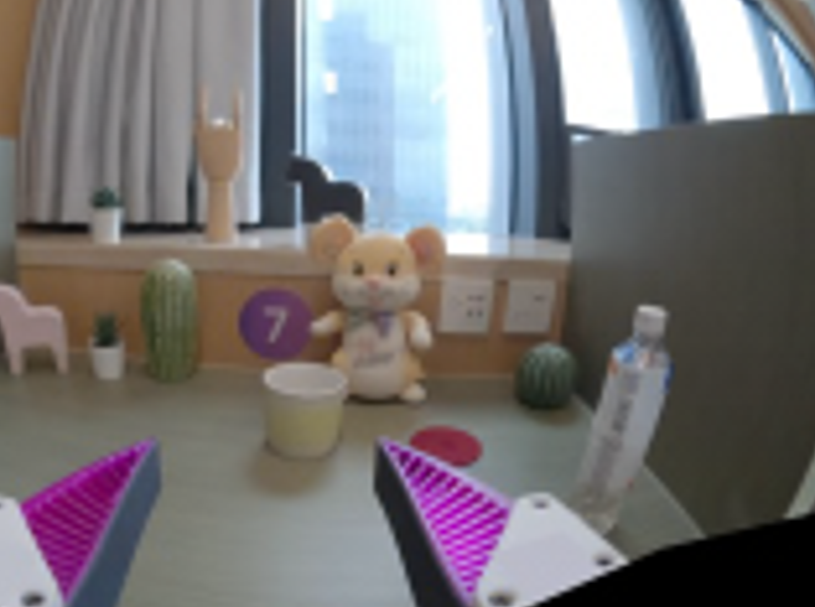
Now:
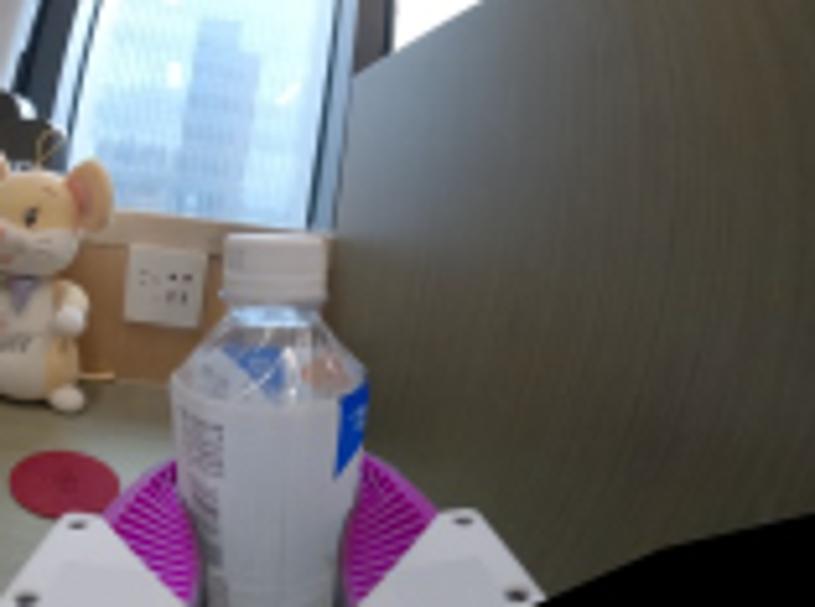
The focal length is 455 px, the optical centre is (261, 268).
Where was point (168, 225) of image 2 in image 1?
[467, 261]
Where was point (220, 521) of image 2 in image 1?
[630, 406]
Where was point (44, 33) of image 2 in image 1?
[272, 83]
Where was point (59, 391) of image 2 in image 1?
[409, 389]
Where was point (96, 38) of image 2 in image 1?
[309, 81]
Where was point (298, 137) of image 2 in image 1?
[496, 154]
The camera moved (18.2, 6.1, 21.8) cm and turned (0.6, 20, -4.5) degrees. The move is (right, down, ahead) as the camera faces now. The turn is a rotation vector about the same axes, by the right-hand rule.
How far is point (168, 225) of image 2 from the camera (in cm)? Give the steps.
In image 1: (467, 261)
Lens distortion: too large to triangulate
Depth ≈ 50.9 cm
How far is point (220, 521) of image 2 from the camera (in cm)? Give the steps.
In image 1: (630, 406)
Lens distortion: too large to triangulate
Depth ≈ 10.3 cm
